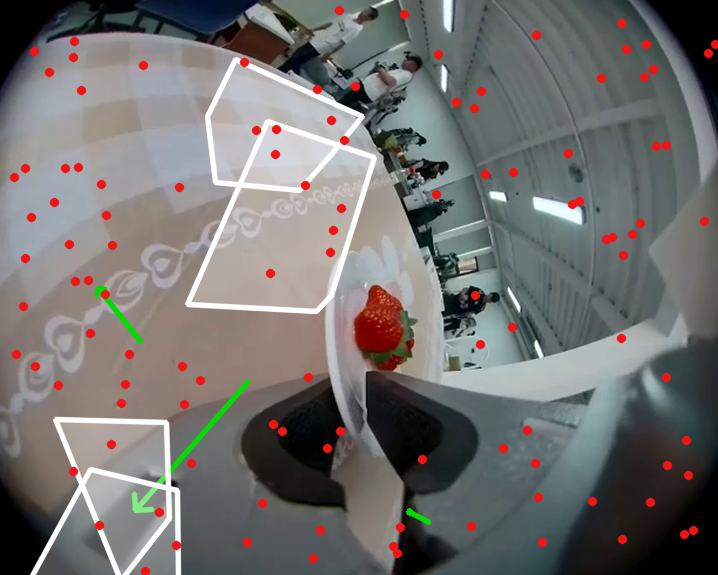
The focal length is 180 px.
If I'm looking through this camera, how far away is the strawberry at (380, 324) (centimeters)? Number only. 13.0
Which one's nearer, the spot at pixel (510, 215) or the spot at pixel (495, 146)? spot at pixel (495, 146)
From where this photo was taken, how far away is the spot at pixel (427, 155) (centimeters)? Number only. 412.4
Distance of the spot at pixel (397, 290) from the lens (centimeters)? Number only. 26.5
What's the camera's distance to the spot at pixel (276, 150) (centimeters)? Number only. 11.6
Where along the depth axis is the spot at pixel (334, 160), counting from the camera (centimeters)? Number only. 19.6
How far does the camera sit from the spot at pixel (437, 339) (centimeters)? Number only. 42.3
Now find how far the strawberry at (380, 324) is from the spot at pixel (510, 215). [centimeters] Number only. 522.2
